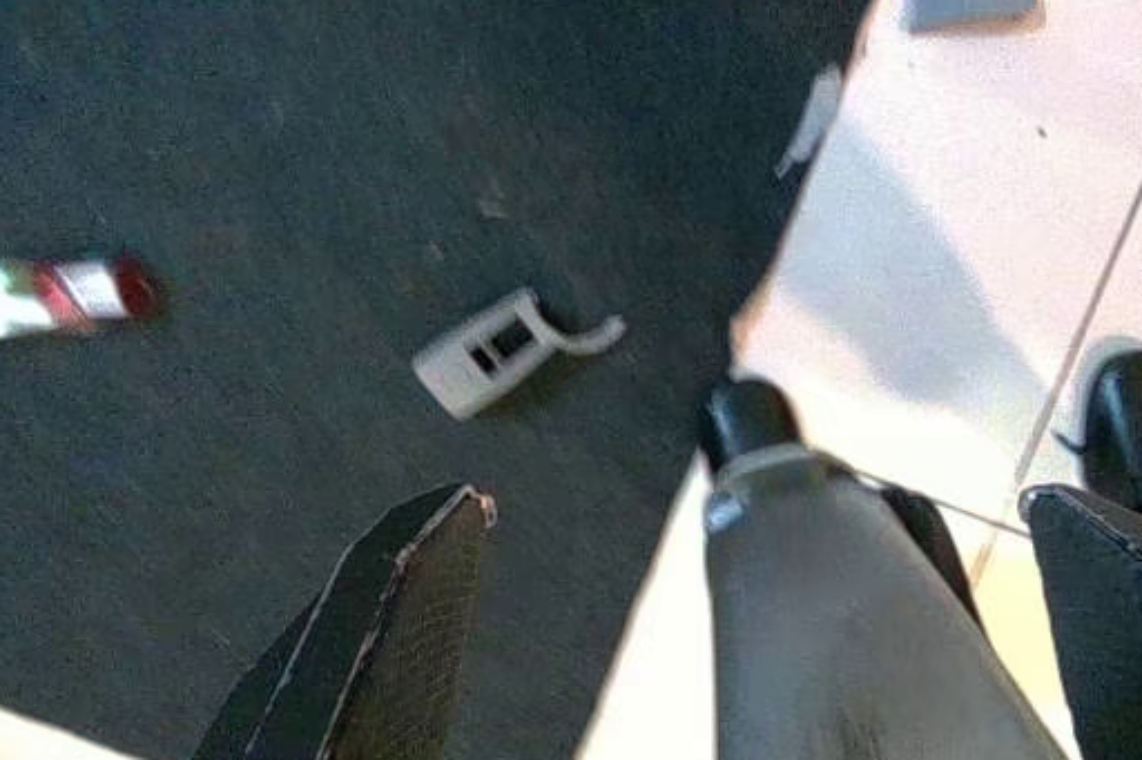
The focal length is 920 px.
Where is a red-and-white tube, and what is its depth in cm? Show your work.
Pixel: (61, 290)
Endpoints: (69, 261), (69, 330)
Apparent size = 330 − 261 = 69 px
True size ≈ 4.6 cm
Depth = focal length × true size / apparent size = 920 × 4.6 / 69 = 61.3 cm
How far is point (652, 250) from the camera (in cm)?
63.1
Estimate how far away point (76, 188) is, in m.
0.628
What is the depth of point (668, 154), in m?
0.625
